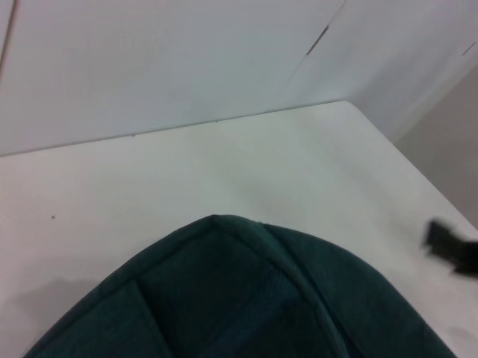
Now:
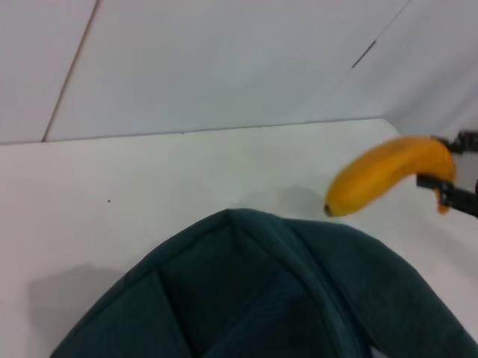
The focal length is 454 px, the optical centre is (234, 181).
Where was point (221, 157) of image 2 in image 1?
[177, 157]
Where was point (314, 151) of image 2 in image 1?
[275, 141]
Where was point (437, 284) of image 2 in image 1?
[402, 266]
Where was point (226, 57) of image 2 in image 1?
[170, 56]
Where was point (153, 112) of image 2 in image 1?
[98, 118]
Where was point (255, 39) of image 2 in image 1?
[199, 36]
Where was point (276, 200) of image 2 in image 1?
[237, 196]
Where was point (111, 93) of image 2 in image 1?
[48, 103]
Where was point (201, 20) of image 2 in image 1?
[136, 21]
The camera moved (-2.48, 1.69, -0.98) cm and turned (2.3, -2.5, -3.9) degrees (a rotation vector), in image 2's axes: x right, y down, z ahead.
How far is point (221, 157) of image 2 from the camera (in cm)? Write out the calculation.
Match in image 1: (177, 157)
Lens distortion: small
Without the rotation = (177, 157) rotated by (-2.3, 2.5, 3.9) degrees = (198, 172)
Parallax in x = 198 − 221 = -23 px
Pixels from centre = 198 − 234 = -36 px
Depth = (focal length × move right − pixels from centre × move ahead) / parallax = (454 × (-2.48) − (-36) × (-0.98)) / (-23) = (-1125.92 − 35.28) / (-23) = -1161.2 / (-23) = 50.5 cm
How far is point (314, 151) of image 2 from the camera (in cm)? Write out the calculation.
Match in image 1: (275, 141)
Lens distortion: small
Without the rotation = (275, 141) rotated by (-2.3, 2.5, 3.9) degrees = (297, 163)
Parallax in x = 297 − 314 = -17 px
Pixels from centre = 297 − 234 = 63 px
Depth = (focal length × move right − pixels from centre × move ahead) / parallax = (454 × (-2.48) − 63 × (-0.98)) / (-17) = (-1125.92 − (-61.74)) / (-17) = -1064.18 / (-17) = 62.6 cm
